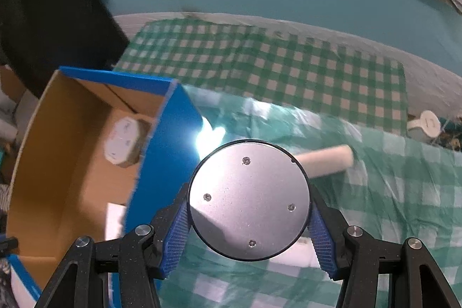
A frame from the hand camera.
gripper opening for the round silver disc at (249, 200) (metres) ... 0.061
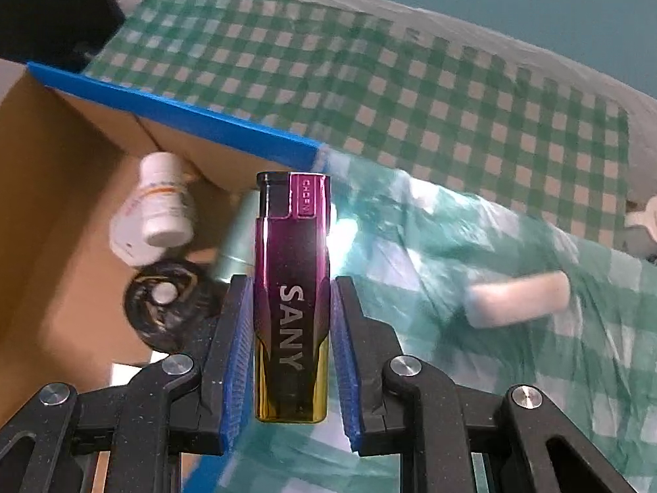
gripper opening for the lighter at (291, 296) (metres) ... 0.021
